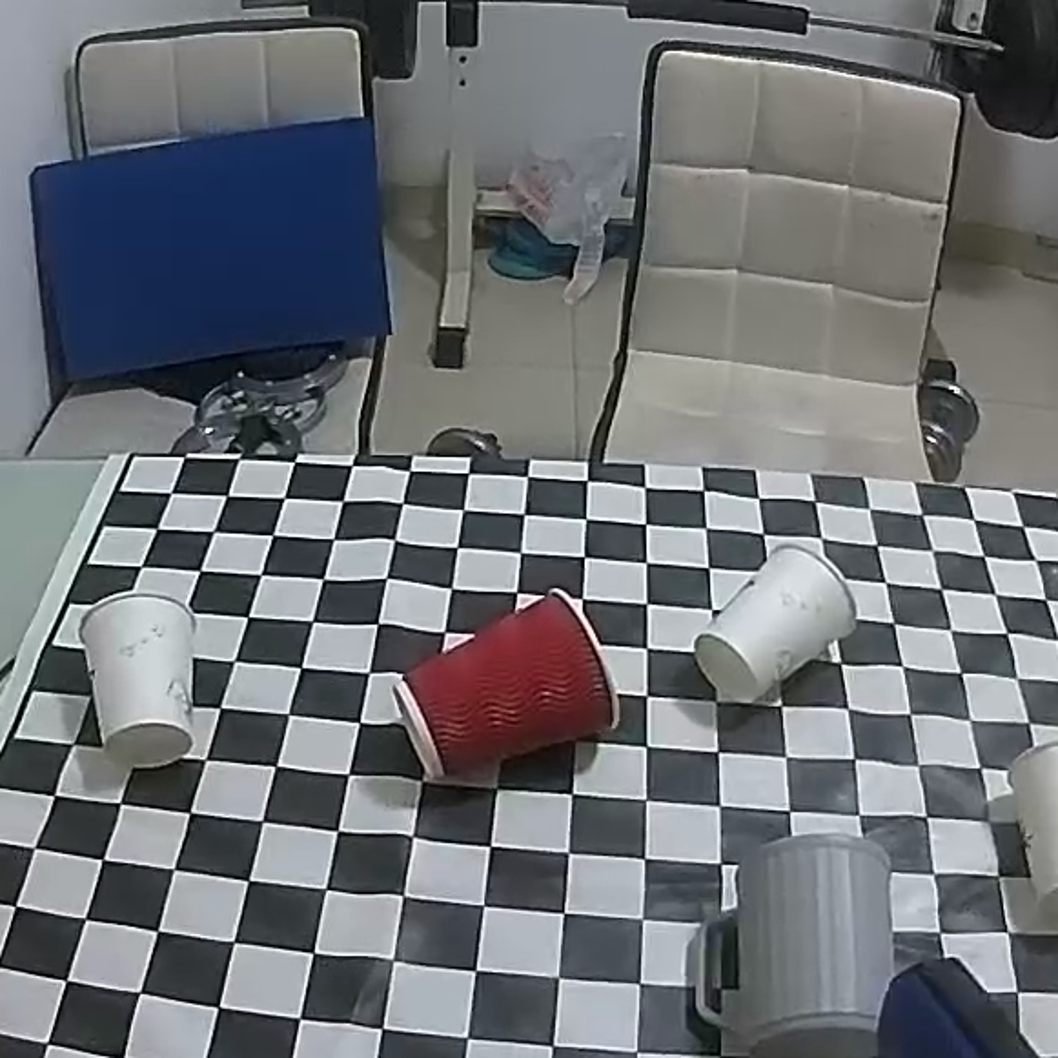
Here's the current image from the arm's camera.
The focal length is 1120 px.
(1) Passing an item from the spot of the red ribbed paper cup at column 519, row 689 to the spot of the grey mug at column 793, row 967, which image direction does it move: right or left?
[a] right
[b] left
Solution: a
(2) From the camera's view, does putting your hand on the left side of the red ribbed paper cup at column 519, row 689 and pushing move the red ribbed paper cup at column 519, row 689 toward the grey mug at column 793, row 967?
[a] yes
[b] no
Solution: a
